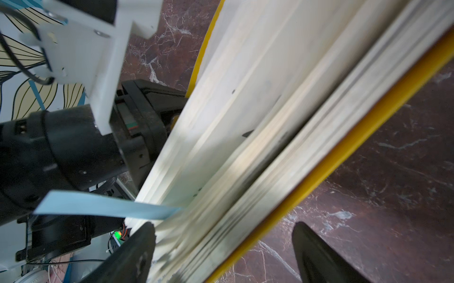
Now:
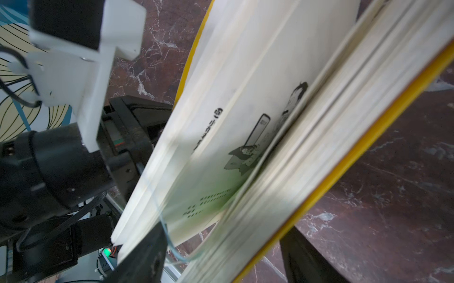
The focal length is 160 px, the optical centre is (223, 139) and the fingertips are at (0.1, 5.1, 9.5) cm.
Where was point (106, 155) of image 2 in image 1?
[119, 138]
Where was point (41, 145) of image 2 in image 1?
[54, 125]
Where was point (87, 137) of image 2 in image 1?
[100, 119]
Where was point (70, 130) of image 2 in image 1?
[82, 111]
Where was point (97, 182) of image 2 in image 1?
[109, 166]
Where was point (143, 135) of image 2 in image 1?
[157, 120]
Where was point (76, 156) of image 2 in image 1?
[88, 138]
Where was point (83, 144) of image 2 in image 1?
[95, 126]
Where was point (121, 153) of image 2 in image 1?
[135, 137]
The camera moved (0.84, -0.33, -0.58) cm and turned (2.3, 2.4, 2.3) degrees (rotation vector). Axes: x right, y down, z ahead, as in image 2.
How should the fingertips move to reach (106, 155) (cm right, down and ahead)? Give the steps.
Same point in image 1: (119, 138)
Lens distortion: small
With the camera's turn undone = (119, 138) rotated by (-2.3, -2.4, -2.3) degrees = (109, 149)
Disparity in y = 149 - 155 = -6 px, too small to triangulate
Estimated depth ~ 9.9 cm
Right of the camera = (x - centre x) * depth / focal length = (106 - 223) * 9.9 / 160 = -7.2 cm
Down from the camera = (y - centre y) * depth / focal length = (155 - 139) * 9.9 / 160 = 1.0 cm
From the fingertips = (right, down, depth) - fingertips = (-7.2, 1.0, 9.9) - (0.1, 5.1, 9.5) = (-7.3, -4.1, 0.4) cm
Between the fingers? no
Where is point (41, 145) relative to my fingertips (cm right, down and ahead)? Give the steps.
Same point in image 1: (54, 125)
Lens distortion: small
With the camera's turn undone = (54, 125) rotated by (-2.3, -2.4, -2.3) degrees = (39, 138)
Disparity in y = 138 - 145 = -7 px, too small to triangulate
Estimated depth ~ 10.4 cm
Right of the camera = (x - centre x) * depth / focal length = (41 - 223) * 10.4 / 160 = -11.8 cm
Down from the camera = (y - centre y) * depth / focal length = (145 - 139) * 10.4 / 160 = 0.4 cm
From the fingertips = (right, down, depth) - fingertips = (-11.8, 0.4, 10.4) - (0.1, 5.1, 9.5) = (-11.9, -4.7, 0.9) cm
Between the fingers? no
